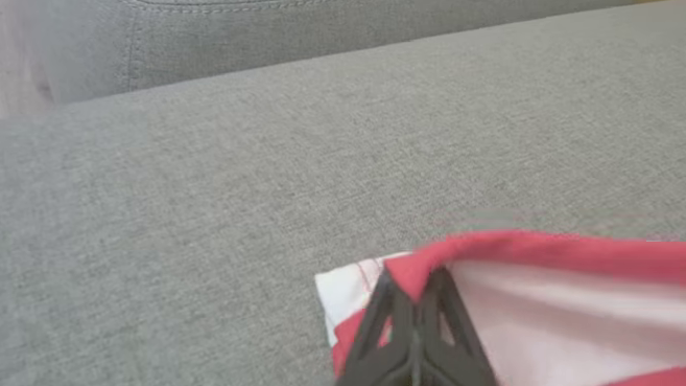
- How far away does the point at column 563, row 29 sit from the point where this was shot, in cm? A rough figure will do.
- about 30 cm
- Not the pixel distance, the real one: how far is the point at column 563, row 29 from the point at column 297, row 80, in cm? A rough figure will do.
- about 17 cm
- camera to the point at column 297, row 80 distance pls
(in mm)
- about 243 mm
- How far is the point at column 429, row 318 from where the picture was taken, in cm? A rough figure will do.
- about 8 cm
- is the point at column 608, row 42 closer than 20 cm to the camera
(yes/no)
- no
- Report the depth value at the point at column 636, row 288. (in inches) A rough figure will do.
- about 4 in
